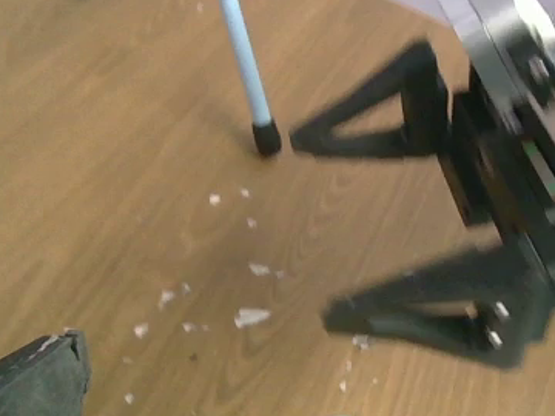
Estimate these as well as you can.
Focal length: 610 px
Please report how much more distance separates the camera from the point at (x=427, y=201) than from the point at (x=232, y=304). Roughly is fine. 83 mm
Please report the distance between the lens and the point at (x=122, y=324). Roughly is fine. 365 mm
Tell me which of the point at (x=534, y=338) and the point at (x=529, y=60) sits nearer to the lens. The point at (x=529, y=60)
Please give distance of the point at (x=427, y=201) from the point at (x=529, y=60). Roughly is fine. 296 mm
Depth to the point at (x=392, y=211), please. Roughly is fine. 454 mm
Give me the range from the camera to the point at (x=514, y=71). Roughly is fine. 181 mm
